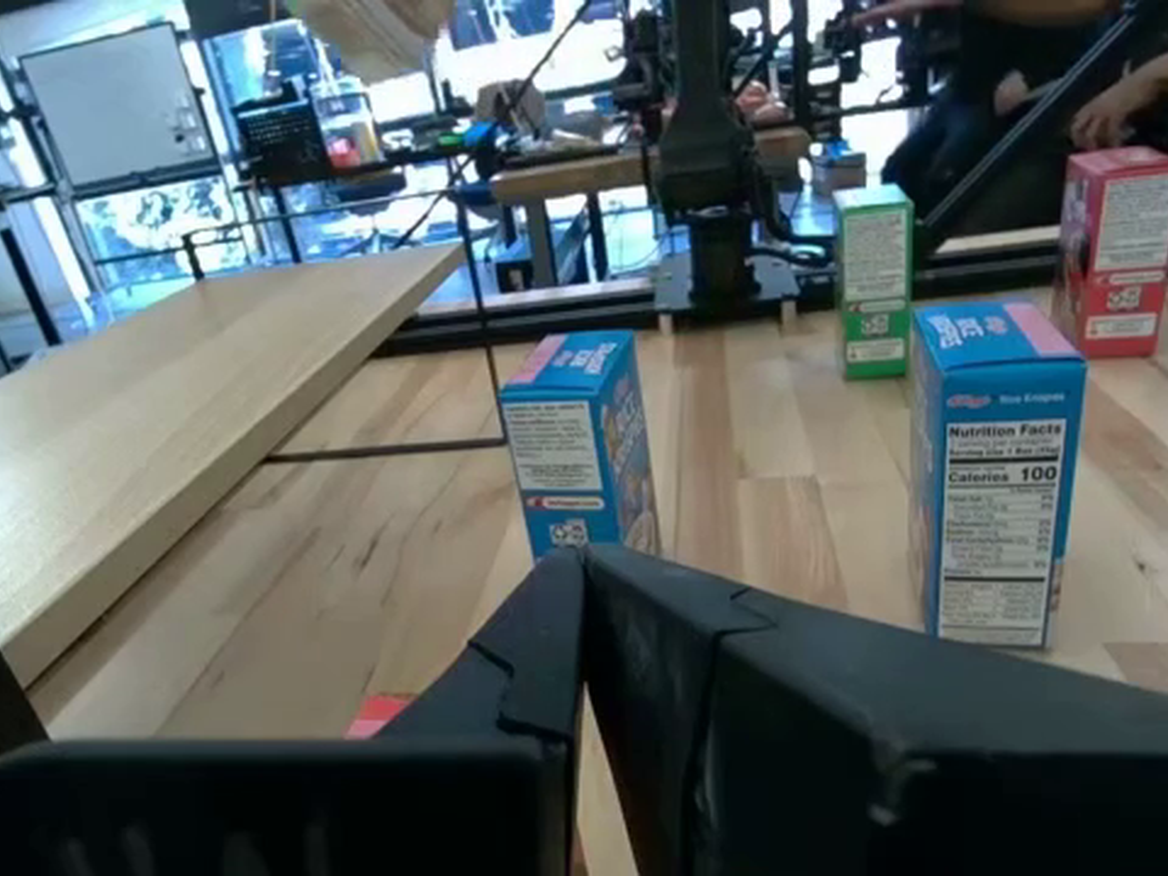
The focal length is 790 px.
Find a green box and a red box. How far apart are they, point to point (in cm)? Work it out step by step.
Green box: pixel (872, 208), depth ~ 50.1 cm
Red box: pixel (1125, 183), depth ~ 46.8 cm
Offset across the image ~ 13.8 cm
Depth offset = 50.1 - 46.8 = 3.3 cm
Straight-line distance = sqrt(offset across the image**2 + depth offset**2) = sqrt(13.8**2 + 3.3**2) = 14.2 cm
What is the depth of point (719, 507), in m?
0.444
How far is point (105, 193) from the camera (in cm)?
368.3
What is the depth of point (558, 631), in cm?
7.5
